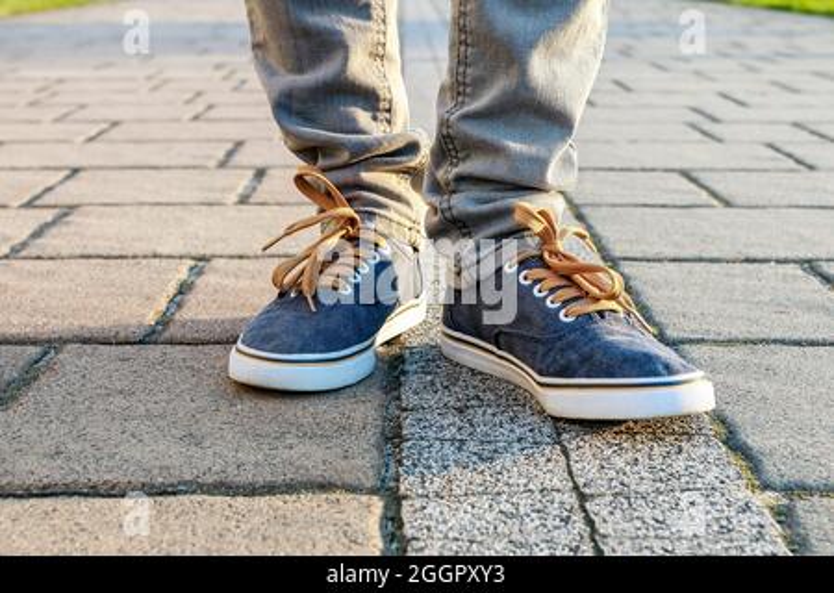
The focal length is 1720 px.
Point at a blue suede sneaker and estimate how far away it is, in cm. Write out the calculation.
Location: (569, 334)
Opposite edges: (479, 282), (708, 410)
Apparent size = √((708 - 479)² + (410 - 282)²) = 262 px
Real size ≈ 19.6 cm
Distance from the camera = focal length · real size / apparent size = 1720 · 19.6 / 262 = 128.7 cm
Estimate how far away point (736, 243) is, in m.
1.721
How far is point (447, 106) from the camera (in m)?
1.337
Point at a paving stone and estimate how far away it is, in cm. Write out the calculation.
Location: (173, 232)
Opposite edges: (25, 251), (310, 232)
Apparent size = √((310 - 25)² + (251 - 232)²) = 286 px
Real size ≈ 29.7 cm
Distance from the camera = focal length · real size / apparent size = 1720 · 29.7 / 286 = 178.6 cm
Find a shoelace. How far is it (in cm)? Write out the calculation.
Location: (327, 243)
Opposite edges: (314, 310), (332, 184)
Apparent size = √((332 - 314)² + (310 - 184)²) = 127 px
Real size ≈ 10.1 cm
Distance from the camera = focal length · real size / apparent size = 1720 · 10.1 / 127 = 136.8 cm
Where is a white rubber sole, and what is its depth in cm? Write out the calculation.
Location: (584, 390)
Opposite edges: (442, 351), (712, 408)
Apparent size = √((712 - 442)² + (408 - 351)²) = 276 px
Real size ≈ 19.8 cm
Distance from the camera = focal length · real size / apparent size = 1720 · 19.8 / 276 = 123.4 cm
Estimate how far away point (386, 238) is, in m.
1.395
